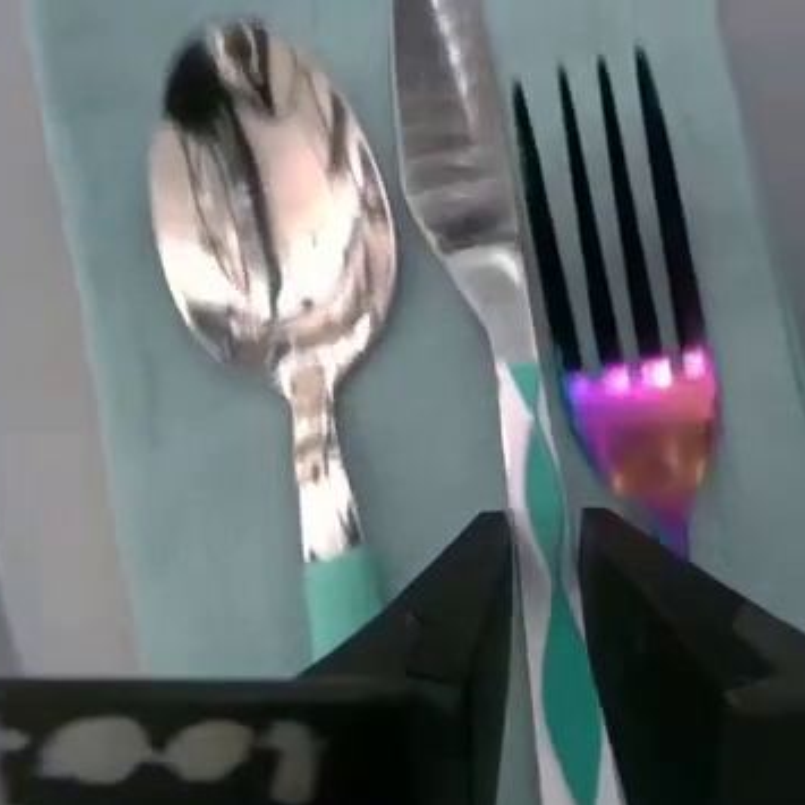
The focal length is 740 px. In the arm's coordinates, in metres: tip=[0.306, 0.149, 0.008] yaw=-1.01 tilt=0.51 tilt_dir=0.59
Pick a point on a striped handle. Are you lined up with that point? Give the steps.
Striped handle: pixel (561, 681)
Going straight down, the gripper lands at: (548, 543)
Gap right in the image ≈ 0.001 m
Gap up in the image ≈ -0.021 m
Image right, in the arm's axes = (cos(yaw), sin(yaw)) = (cos(-1.01), sin(-1.01)) = (0.532, -0.847)
Image up, in the arm's axes = (-sin(yaw), cos(yaw)) = (0.847, 0.532)
Move = gap right · image right + gap up · image up = 0.001 · (0.532, -0.847) + (-0.021) · (0.847, 0.532) = (-0.017, -0.012) m
Goal = tip + move = (0.306, 0.149) + (-0.017, -0.012) = (0.289, 0.137) m
Distance to move = √((-0.017)² + (-0.012)²) = 0.021 m
Lined up (within 0.02 m)? 0.021 ≥ 0.02, so no
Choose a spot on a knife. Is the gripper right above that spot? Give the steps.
Knife: pixel (450, 121)
Going straight down, the gripper lands at: (548, 543)
Gap right in the image ≈ -0.016 m
Gap up in the image ≈ 0.074 m
Image right, in the arm's axes = (cos(yaw), sin(yaw)) = (cos(-1.01), sin(-1.01)) = (0.532, -0.847)
Image up, in the arm's axes = (-sin(yaw), cos(yaw)) = (0.847, 0.532)
Move = gap right · image right + gap up · image up = -0.016 · (0.532, -0.847) + 0.074 · (0.847, 0.532) = (0.054, 0.053) m
Goal = tip + move = (0.306, 0.149) + (0.054, 0.053) = (0.360, 0.202) m
Distance to move = √(0.054² + 0.053²) = 0.076 m
Lined up (within 0.02 m)? 0.076 ≥ 0.02, so no
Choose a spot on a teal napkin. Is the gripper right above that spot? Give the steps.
Teal napkin: pixel (193, 418)
Going straight down, the gripper lands at: (548, 543)
Gap right in the image ≈ -0.062 m
Gap up in the image ≈ 0.022 m
Image right, in the arm's axes = (cos(yaw), sin(yaw)) = (cos(-1.01), sin(-1.01)) = (0.532, -0.847)
Image up, in the arm's axes = (-sin(yaw), cos(yaw)) = (0.847, 0.532)
Move = gap right · image right + gap up · image up = -0.062 · (0.532, -0.847) + 0.022 · (0.847, 0.532) = (-0.014, 0.064) m
Goal = tip + move = (0.306, 0.149) + (-0.014, 0.064) = (0.292, 0.213) m
Distance to move = √((-0.014)² + 0.064²) = 0.066 m
Lined up (within 0.02 m)? 0.066 ≥ 0.02, so no
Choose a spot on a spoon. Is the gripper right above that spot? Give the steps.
Spoon: pixel (268, 200)
Going straight down, the gripper lands at: (548, 543)
Gap right in the image ≈ -0.047 m
Gap up in the image ≈ 0.058 m
Image right, in the arm's axes = (cos(yaw), sin(yaw)) = (cos(-1.01), sin(-1.01)) = (0.532, -0.847)
Image up, in the arm's axes = (-sin(yaw), cos(yaw)) = (0.847, 0.532)
Move = gap right · image right + gap up · image up = -0.047 · (0.532, -0.847) + 0.058 · (0.847, 0.532) = (0.024, 0.071) m
Goal = tip + move = (0.306, 0.149) + (0.024, 0.071) = (0.330, 0.220) m
Distance to move = √(0.024² + 0.071²) = 0.075 m
Lined up (within 0.02 m)? 0.075 ≥ 0.02, so no
